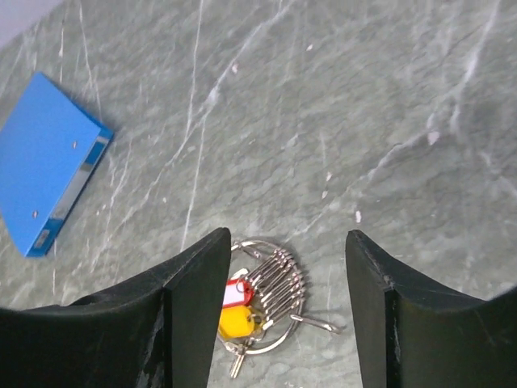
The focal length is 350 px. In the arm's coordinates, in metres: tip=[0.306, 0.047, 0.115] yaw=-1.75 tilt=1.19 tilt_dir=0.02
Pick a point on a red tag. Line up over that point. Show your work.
Red tag: at (237, 291)
Going straight down, the gripper lands at: (361, 257)
Offset right in the image ~ -0.098 m
Offset up in the image ~ -0.023 m
Image right, in the arm's axes = (cos(yaw), sin(yaw)) = (cos(-1.75), sin(-1.75)) = (-0.178, -0.984)
Image up, in the arm's axes = (-sin(yaw), cos(yaw)) = (0.984, -0.178)
Move = offset right * image right + offset up * image up = -0.098 * (-0.178, -0.984) + (-0.023) * (0.984, -0.178) = (-0.005, 0.101) m
New position = tip + move = (0.306, 0.047) + (-0.005, 0.101) = (0.301, 0.148) m
Length of the move = sqrt((-0.005)**2 + 0.101**2) = 0.101 m
Lined up to begin with (within 0.02 m)? 0.101 >= 0.02, so no
